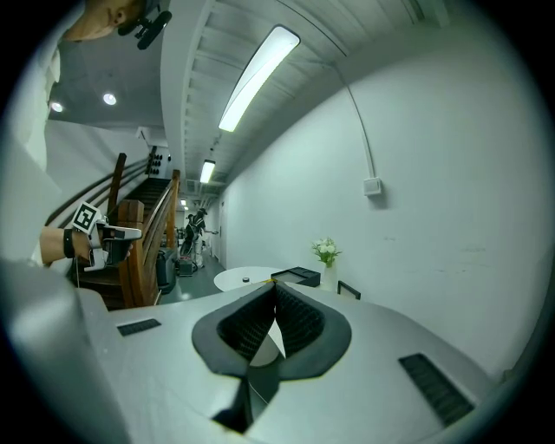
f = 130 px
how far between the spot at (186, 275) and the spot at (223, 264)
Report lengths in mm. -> 1061
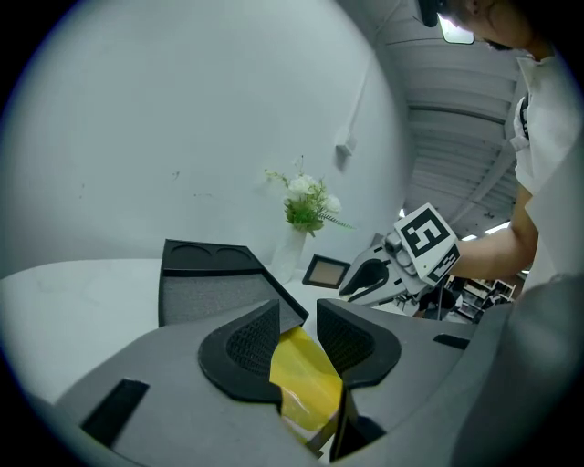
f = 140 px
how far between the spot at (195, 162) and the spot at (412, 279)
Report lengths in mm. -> 475
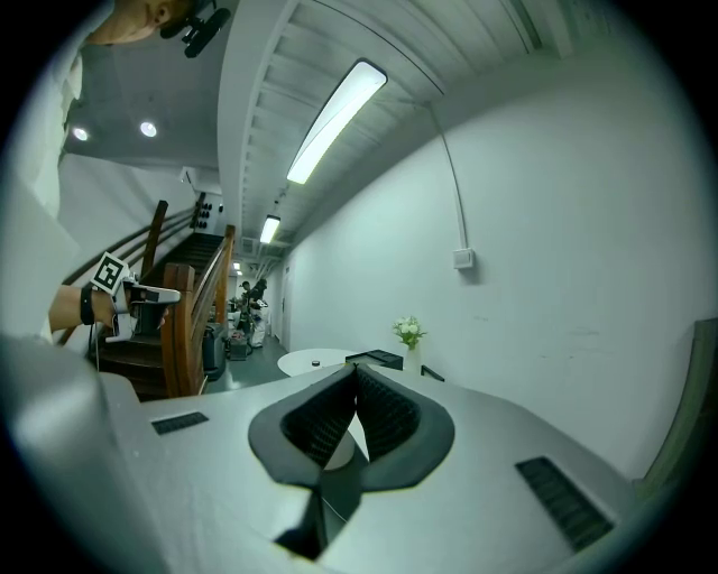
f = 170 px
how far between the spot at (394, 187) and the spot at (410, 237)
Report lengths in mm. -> 449
